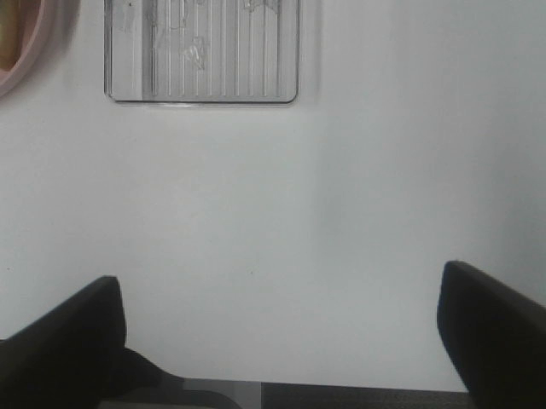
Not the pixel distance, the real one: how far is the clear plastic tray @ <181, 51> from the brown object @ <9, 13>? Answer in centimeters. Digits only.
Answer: 13.2
